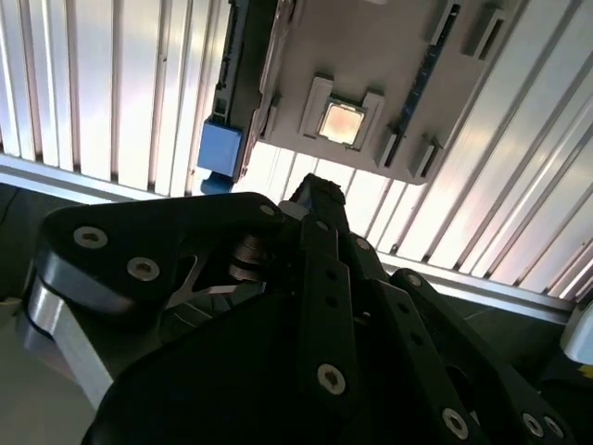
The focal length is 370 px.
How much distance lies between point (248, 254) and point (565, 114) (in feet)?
1.19

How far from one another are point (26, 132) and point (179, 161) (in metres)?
0.16

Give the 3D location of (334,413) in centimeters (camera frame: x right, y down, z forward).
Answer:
(0.6, 3.2, 6.1)

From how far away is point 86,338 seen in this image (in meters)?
0.07

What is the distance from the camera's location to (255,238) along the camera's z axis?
0.11m

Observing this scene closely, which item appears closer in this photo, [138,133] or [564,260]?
[138,133]

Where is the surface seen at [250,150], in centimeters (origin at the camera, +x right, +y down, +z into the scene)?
(-2.7, -4.1, 21.9)

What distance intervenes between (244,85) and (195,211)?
0.11m

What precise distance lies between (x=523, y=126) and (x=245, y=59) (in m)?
0.29

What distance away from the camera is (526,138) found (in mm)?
348

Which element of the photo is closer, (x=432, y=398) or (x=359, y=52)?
(x=432, y=398)

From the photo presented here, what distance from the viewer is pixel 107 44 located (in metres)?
0.32

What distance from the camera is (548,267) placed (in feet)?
1.39

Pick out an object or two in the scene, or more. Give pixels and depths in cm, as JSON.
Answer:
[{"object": "disk", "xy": [220, 148], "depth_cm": 19.9}, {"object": "chip", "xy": [341, 123], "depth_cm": 32.9}, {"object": "holder", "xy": [372, 56], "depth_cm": 31.0}]

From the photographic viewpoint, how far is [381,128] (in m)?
0.34

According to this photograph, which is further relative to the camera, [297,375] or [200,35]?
[200,35]

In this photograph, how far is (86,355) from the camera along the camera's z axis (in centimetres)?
6.8

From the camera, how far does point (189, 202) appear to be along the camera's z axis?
101 millimetres
